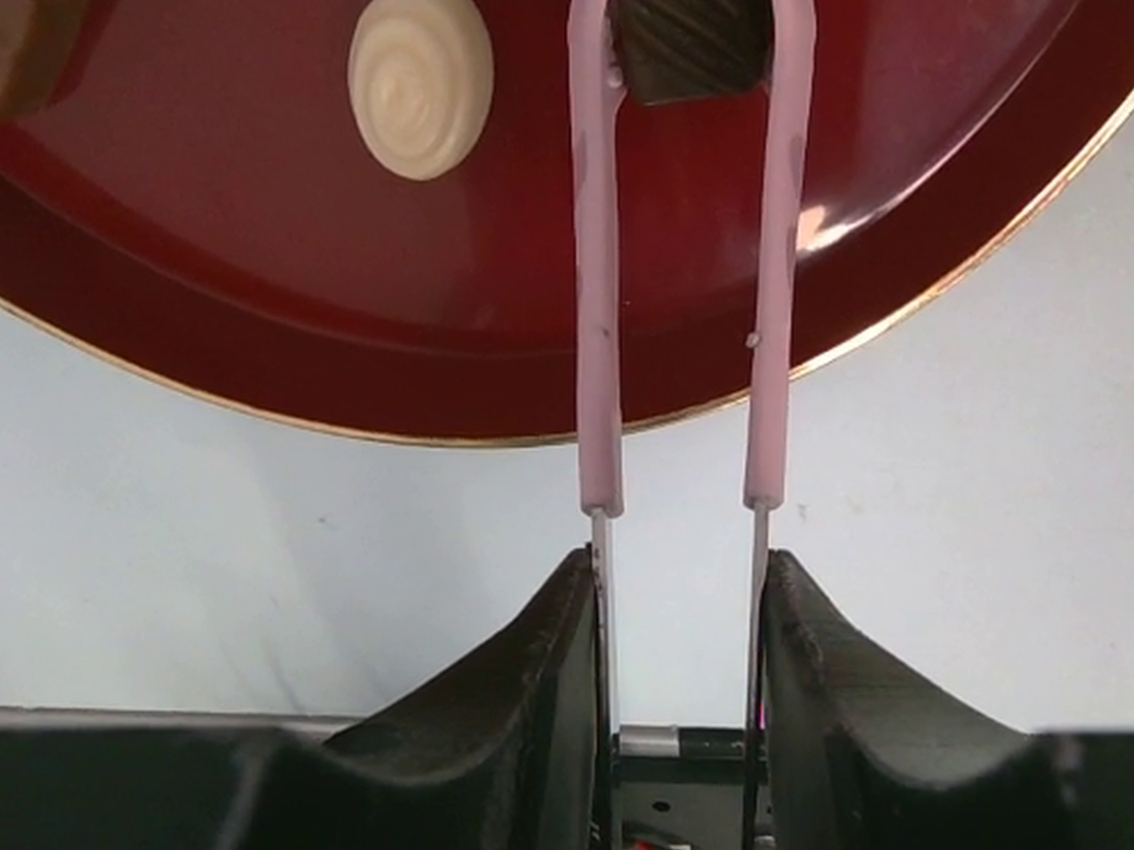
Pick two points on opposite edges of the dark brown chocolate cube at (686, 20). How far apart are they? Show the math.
Real size ≈ 2.6 cm
Edge pixels: (616, 29), (768, 10)
Apparent size = √((768 - 616)² + (29 - 10)²) = 153 px
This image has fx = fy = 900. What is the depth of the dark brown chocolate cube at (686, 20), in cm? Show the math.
Distance = focal length × real size / apparent size = 900 × 2.6 / 153 = 15.3 cm
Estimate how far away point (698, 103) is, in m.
0.181
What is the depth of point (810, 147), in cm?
18.4
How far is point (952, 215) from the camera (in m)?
0.176
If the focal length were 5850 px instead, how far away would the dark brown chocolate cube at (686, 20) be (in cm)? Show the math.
Distance = focal length × real size / apparent size = 5850 × 2.6 / 153 = 99.4 cm
